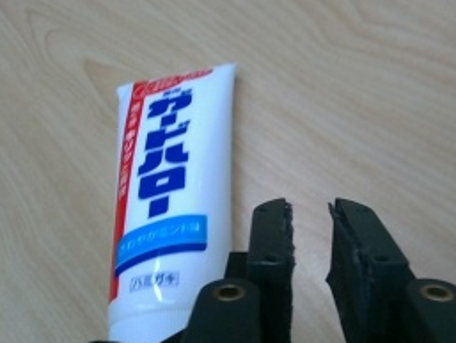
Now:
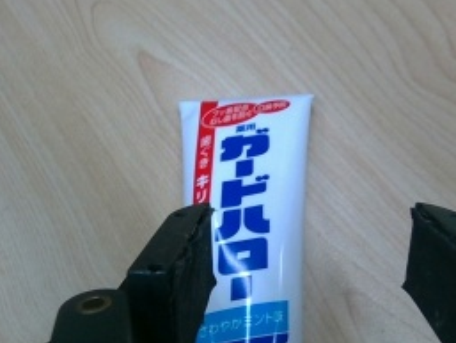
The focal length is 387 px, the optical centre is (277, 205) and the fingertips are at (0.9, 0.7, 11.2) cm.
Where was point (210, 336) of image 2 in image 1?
[127, 252]
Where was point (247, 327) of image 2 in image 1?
[162, 237]
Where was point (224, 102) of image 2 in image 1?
[154, 79]
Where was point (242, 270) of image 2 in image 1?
[160, 192]
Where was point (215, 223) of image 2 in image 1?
[137, 163]
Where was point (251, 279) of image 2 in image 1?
[168, 199]
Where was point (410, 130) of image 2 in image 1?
[331, 82]
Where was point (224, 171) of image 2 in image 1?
[150, 125]
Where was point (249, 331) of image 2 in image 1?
[164, 240]
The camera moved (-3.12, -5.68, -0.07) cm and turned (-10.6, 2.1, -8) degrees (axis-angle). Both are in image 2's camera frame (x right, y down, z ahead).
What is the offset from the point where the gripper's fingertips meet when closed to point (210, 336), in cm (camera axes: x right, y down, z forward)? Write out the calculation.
Same point in image 1: (127, 252)
Lens distortion: small
With the camera's turn undone = (127, 252) rotated by (10.6, -2.1, 8) degrees = (110, 158)
Parallax in y = 158 - 336 = -178 px
Pixels from centre = 158 - 205 = -47 px
Depth = (focal length * move down - pixels from centre * move ahead) / parallax = (387 * (-5.68) - (-47) * (-0.07)) / (-178) = (-2198.16 - 3.29) / (-178) = -2201.45 / (-178) = 12.4 cm
Right of the camera = (x - centre x) * depth / focal length = (210 - 277) * 12.4 / 387 = -2.1 cm
Down from the camera = (y - centre y) * depth / focal length = (336 - 205) * 12.4 / 387 = 4.2 cm
From the fingertips = (right, down, depth) - fingertips = (-2.1, 4.2, 12.4) - (0.9, 0.7, 11.2) = (-3.0, 3.5, 1.2) cm
Between the fingers? no
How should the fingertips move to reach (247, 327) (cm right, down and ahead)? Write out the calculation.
Same point in image 1: (162, 237)
Lens distortion: small
With the camera's turn undone = (162, 237) rotated by (10.6, -2.1, 8) degrees = (147, 148)
Parallax in y = 148 - 327 = -179 px
Pixels from centre = 148 - 205 = -57 px
Depth = (focal length * move down - pixels from centre * move ahead) / parallax = (387 * (-5.68) - (-57) * (-0.07)) / (-179) = (-2198.16 - 3.99) / (-179) = -2202.15 / (-179) = 12.3 cm
Right of the camera = (x - centre x) * depth / focal length = (247 - 277) * 12.3 / 387 = -1.0 cm
Down from the camera = (y - centre y) * depth / focal length = (327 - 205) * 12.3 / 387 = 3.9 cm
From the fingertips = (right, down, depth) - fingertips = (-1.0, 3.9, 12.3) - (0.9, 0.7, 11.2) = (-1.9, 3.2, 1.1) cm
Between the fingers? no
